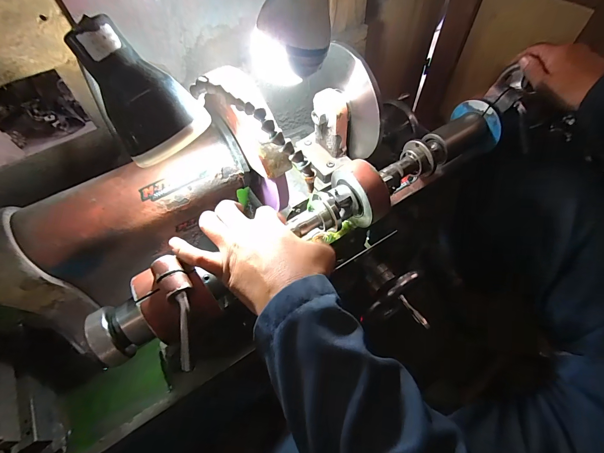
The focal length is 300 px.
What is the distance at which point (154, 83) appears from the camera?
0.26 m

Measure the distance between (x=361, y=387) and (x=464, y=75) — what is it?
1512mm

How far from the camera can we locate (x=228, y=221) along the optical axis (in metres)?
0.33

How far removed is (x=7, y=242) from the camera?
0.32 meters

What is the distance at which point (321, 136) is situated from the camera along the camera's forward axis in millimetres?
536

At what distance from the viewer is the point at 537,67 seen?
43.2 centimetres

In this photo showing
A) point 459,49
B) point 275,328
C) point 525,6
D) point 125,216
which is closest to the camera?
point 275,328

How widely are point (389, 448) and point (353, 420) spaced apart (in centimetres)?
3.1

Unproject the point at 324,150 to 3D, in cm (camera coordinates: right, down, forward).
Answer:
(4.2, -13.7, 55.3)

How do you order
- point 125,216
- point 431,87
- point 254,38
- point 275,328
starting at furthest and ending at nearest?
point 431,87
point 254,38
point 125,216
point 275,328

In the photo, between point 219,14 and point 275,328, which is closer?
point 275,328

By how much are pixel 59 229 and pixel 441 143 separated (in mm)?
483

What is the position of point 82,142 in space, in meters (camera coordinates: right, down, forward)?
(-0.406, -0.155, 0.564)

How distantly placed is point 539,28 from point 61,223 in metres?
1.52

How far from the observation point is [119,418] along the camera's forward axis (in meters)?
0.44

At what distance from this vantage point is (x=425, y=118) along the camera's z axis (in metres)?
1.41

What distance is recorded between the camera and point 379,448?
0.20 meters

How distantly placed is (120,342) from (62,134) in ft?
6.35

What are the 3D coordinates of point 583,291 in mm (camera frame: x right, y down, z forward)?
(384, 89, 416)

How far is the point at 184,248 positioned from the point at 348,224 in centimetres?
21.5

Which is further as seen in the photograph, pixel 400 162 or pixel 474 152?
pixel 474 152

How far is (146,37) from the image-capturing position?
0.50 meters

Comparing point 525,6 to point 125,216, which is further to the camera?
point 525,6
